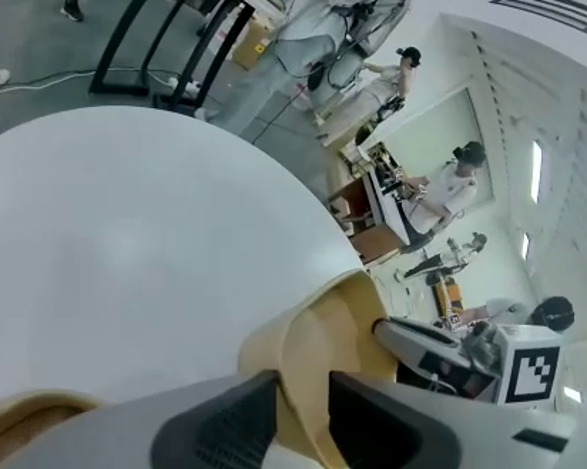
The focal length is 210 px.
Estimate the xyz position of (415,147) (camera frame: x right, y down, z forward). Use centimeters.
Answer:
(226.7, -171.5, 372.8)

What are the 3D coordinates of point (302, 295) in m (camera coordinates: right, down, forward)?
(0.009, 0.063, 0.216)

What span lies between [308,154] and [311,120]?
0.971m

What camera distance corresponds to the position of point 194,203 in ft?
0.584

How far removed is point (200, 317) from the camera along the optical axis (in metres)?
0.138

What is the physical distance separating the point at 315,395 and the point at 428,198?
1.818m

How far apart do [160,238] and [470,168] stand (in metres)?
1.893

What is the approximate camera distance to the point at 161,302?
4.95 inches

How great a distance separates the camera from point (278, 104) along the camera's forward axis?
92.06 inches

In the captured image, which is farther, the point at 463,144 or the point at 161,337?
the point at 463,144

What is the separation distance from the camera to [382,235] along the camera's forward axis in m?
1.518

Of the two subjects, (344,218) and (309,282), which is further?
(344,218)

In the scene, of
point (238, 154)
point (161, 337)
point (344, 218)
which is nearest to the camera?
point (161, 337)

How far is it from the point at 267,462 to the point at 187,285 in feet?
0.483

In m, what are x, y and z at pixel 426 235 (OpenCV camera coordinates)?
(1.172, -0.018, 1.734)

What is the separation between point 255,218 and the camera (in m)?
0.219

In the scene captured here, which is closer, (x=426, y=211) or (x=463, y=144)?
(x=426, y=211)

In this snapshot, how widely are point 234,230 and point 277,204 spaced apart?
0.072 m

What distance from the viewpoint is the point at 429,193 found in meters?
1.569

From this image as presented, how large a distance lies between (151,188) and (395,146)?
14.487 feet

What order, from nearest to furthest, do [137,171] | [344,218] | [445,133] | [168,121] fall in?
1. [137,171]
2. [168,121]
3. [344,218]
4. [445,133]

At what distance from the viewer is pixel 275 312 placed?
183mm

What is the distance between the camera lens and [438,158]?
3.868 m
